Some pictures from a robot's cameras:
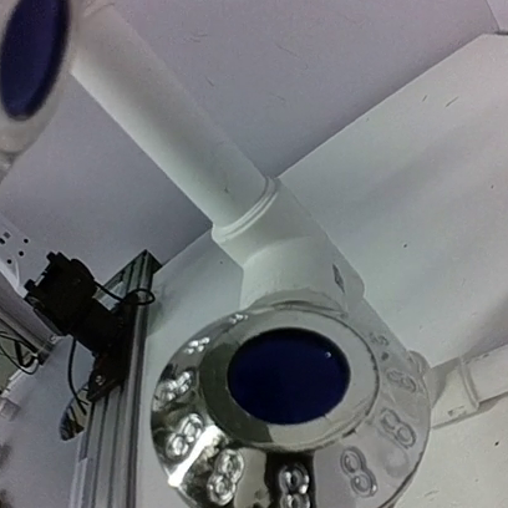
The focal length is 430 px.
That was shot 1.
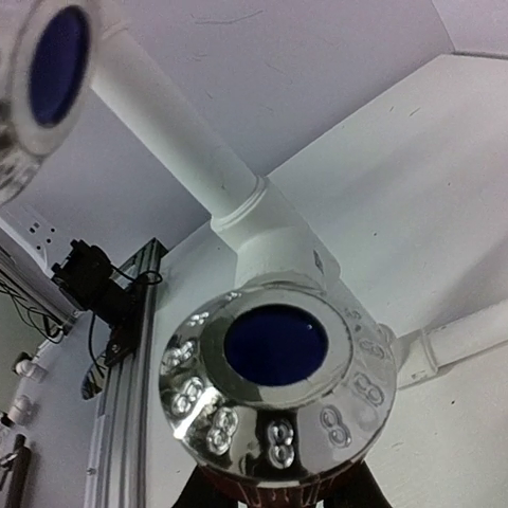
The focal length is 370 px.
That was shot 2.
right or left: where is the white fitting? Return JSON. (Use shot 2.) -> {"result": "left"}
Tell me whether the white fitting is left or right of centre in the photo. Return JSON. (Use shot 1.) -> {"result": "left"}
